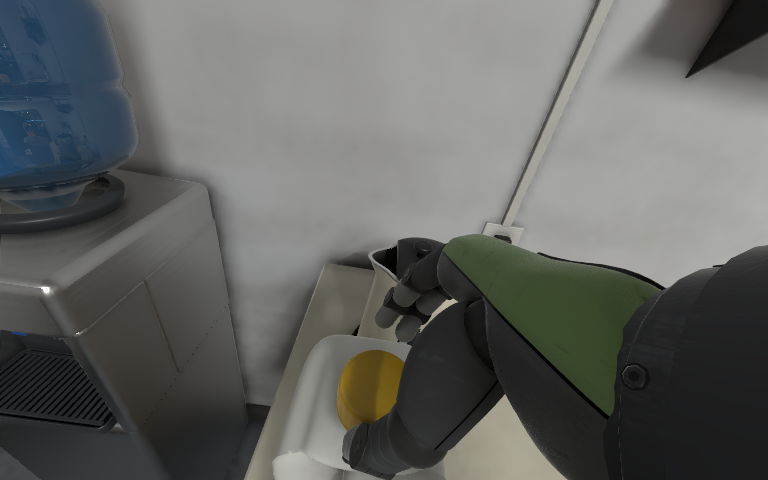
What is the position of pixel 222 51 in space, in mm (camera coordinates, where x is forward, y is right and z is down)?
(483, -269, -314)

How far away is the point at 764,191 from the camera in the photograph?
1.842 feet

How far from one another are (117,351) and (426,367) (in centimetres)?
55.2

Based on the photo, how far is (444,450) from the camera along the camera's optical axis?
92 mm

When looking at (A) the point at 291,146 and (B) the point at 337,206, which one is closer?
(A) the point at 291,146

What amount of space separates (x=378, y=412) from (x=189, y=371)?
2.185 feet

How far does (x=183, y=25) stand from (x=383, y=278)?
51.8 cm

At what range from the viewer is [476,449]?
15.84 inches

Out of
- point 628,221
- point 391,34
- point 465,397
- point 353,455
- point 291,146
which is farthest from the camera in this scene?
point 628,221

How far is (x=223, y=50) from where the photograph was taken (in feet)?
1.58

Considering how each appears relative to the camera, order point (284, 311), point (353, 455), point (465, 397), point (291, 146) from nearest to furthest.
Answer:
1. point (465, 397)
2. point (353, 455)
3. point (291, 146)
4. point (284, 311)

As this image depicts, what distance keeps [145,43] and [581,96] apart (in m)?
0.74

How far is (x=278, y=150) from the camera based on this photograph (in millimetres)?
567

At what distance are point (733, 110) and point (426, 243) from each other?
594mm

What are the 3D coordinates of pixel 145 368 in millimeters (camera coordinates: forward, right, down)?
(498, -410, 221)

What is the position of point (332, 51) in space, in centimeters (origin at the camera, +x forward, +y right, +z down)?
(47.5, -8.4, -30.9)

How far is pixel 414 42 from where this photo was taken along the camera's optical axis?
463 millimetres

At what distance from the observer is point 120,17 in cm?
46.5

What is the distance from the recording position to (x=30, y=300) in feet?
1.08

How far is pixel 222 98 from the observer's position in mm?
522

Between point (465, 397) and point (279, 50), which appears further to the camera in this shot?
point (279, 50)

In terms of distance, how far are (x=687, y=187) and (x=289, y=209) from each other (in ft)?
2.63

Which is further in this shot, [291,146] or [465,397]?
[291,146]
